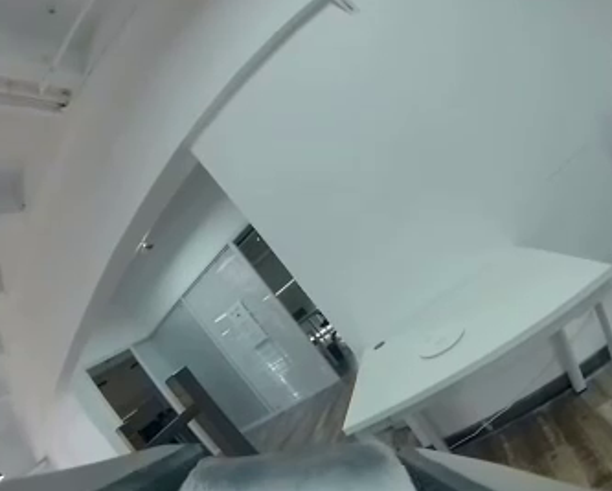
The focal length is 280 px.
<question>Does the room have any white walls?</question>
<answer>Yes, it does</answer>
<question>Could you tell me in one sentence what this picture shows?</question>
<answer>A tilted, wide-angle view of an office-like room shows a white desk against a white wall, a wood-look floor and an opening to another area with a whiteboard-like panel.</answer>
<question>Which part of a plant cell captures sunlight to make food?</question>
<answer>The chloroplast</answer>
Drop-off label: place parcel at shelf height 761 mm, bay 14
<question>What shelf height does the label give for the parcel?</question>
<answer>761 mm</answer>
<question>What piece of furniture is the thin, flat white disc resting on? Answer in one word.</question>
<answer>Desk</answer>
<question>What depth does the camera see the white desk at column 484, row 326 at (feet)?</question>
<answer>2 ft.</answer>
